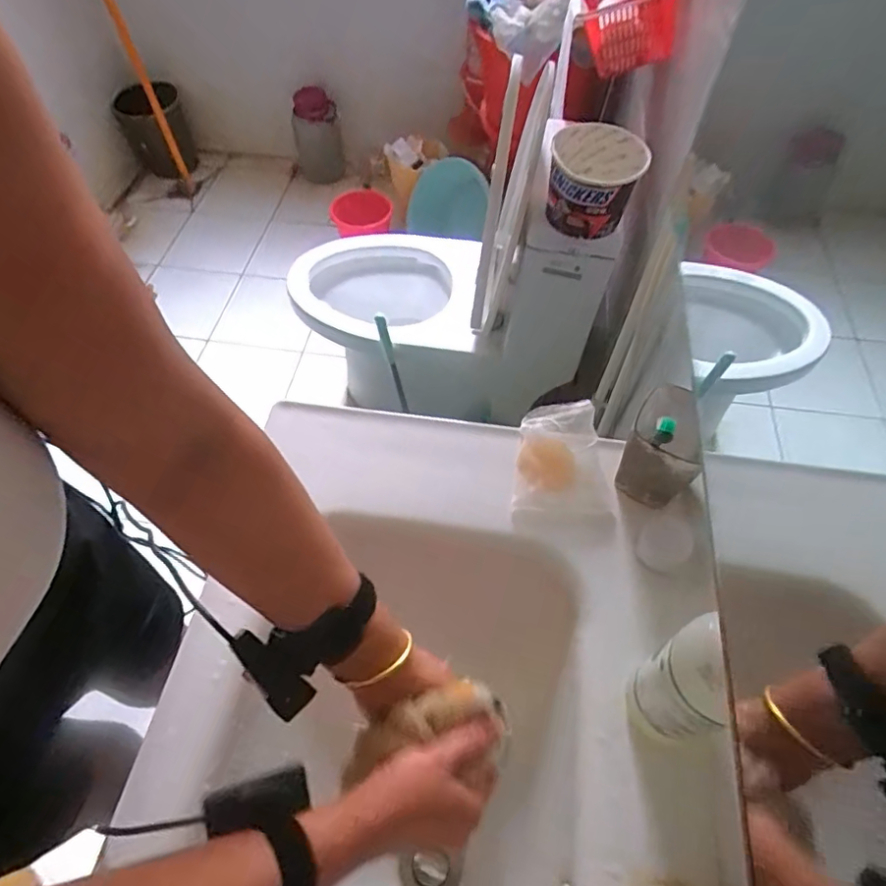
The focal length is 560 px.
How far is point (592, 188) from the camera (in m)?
0.820
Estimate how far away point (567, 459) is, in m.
0.542
